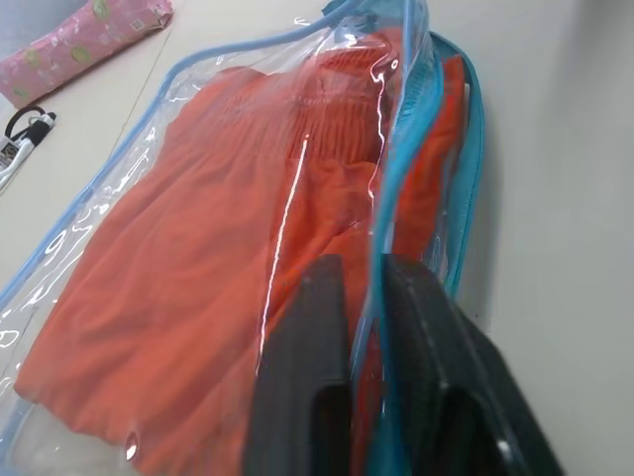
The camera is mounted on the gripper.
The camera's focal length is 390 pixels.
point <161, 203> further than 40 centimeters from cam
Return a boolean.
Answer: False
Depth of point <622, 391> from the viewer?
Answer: Looks like 9.3 centimeters.
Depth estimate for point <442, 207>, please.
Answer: 11.8 centimeters from the camera.
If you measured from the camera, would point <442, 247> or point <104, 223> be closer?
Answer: I'd say point <442, 247>.
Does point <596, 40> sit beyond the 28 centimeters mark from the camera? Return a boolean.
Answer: False
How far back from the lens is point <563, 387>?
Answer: 9.9 centimeters or so.
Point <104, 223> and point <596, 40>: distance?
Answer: My estimate is 23.5 centimeters.
